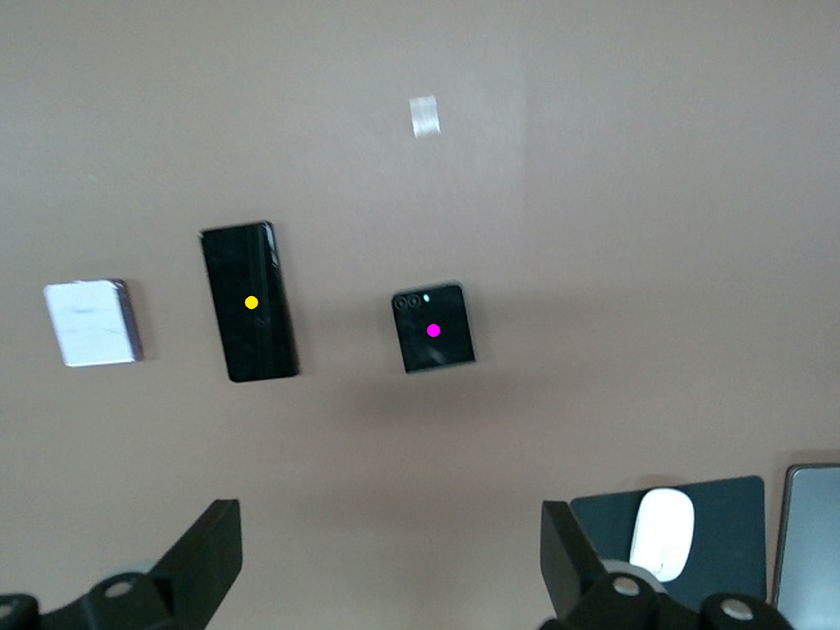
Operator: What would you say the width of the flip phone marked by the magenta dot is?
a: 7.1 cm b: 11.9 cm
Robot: a
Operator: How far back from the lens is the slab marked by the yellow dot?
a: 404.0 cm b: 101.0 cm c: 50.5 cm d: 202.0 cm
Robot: c
